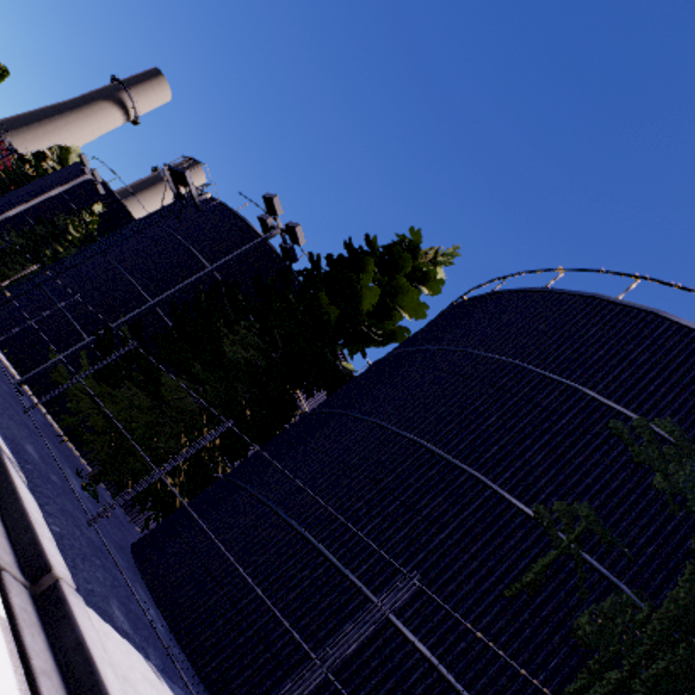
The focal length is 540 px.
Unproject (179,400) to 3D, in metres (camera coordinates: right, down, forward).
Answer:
(-5.42, 1.77, 17.17)

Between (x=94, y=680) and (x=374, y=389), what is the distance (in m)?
11.1

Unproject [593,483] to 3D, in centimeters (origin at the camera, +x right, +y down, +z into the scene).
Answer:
(448, 253, 986)

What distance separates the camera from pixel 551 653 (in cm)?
796

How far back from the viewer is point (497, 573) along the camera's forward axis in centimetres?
880

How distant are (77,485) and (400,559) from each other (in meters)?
7.82

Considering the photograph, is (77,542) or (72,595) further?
(77,542)

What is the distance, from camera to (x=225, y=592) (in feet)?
31.0

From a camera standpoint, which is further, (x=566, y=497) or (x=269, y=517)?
(x=269, y=517)

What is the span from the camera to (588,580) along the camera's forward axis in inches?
342

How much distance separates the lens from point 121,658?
4130mm

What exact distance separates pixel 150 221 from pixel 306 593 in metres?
23.5

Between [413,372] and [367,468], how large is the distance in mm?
3580

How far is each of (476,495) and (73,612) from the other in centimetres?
765

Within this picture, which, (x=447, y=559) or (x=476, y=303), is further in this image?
(x=476, y=303)

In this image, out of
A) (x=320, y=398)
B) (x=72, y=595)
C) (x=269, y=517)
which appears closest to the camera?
(x=72, y=595)

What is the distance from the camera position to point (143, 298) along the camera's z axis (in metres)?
23.9

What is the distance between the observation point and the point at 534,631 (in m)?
8.19

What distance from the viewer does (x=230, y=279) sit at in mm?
25074

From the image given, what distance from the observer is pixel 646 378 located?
1152 cm

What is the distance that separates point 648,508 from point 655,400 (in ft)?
8.20

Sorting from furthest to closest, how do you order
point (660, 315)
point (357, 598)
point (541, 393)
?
point (660, 315) > point (541, 393) > point (357, 598)

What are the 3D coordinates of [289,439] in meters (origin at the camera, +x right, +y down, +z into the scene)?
(-1.53, 2.47, 14.02)
